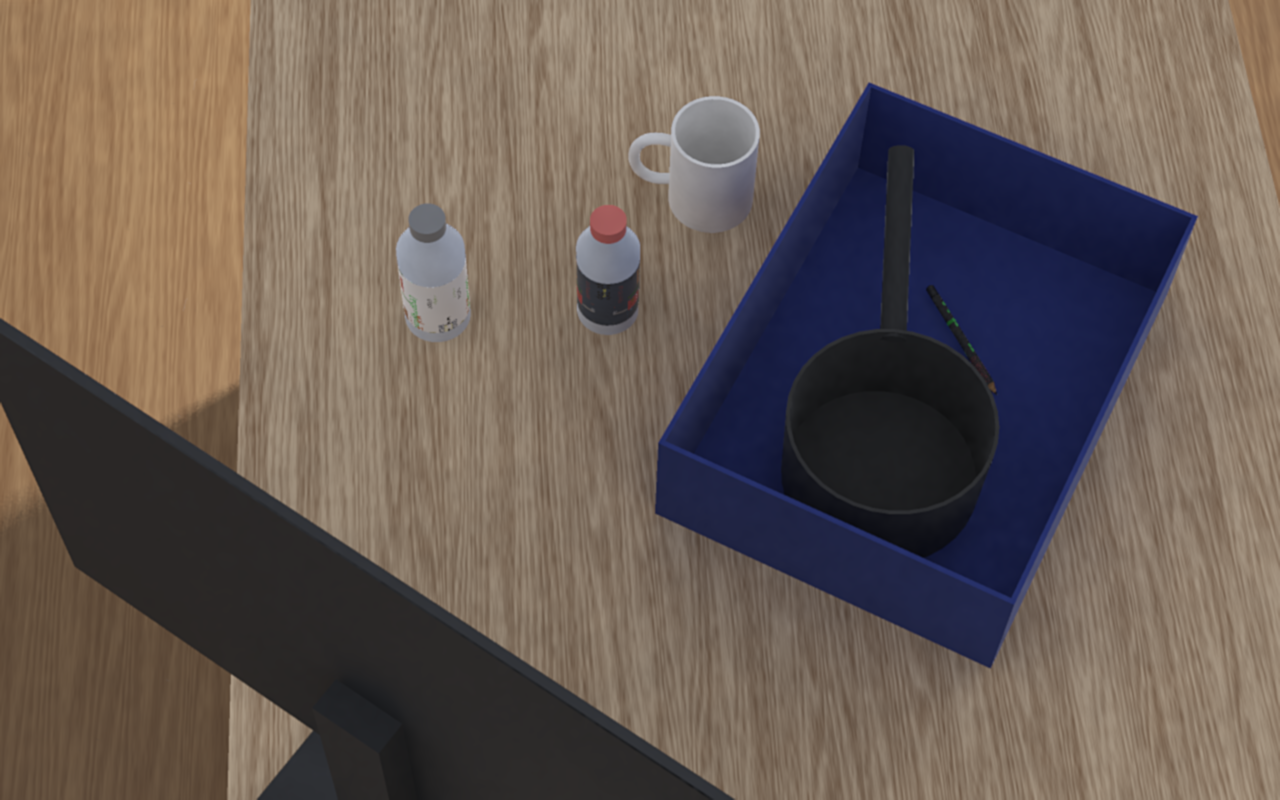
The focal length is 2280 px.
How far from the camera would you say the spot at pixel (x=837, y=472) is? Roughly is fine.
Answer: About 1.9 m.
What's the z-distance of the bottle @ (x=608, y=272) from the camera? Roughly is fine.
Answer: About 1.9 m.
Depth estimate for the mug @ (x=713, y=143), please. Roughly is fine.
Answer: About 2.0 m.
Find the distance between the pen @ (x=960, y=336) and the camera. Roughly is fine.
Answer: About 2.0 m.
how far away is the pot @ (x=891, y=414) from the camera in this shot
Roughly is fine.
Answer: About 1.9 m.
Depth reading at the spot at pixel (x=202, y=365)? Roughly is fine.
Answer: About 3.0 m.
How distant is the pot @ (x=891, y=414) from the spot at pixel (x=202, y=365)? Roughly is fine.
Answer: About 1.4 m.
Where along the depth axis is the spot at pixel (x=449, y=113), counting from the camera? Roughly is fine.
Answer: About 2.1 m.
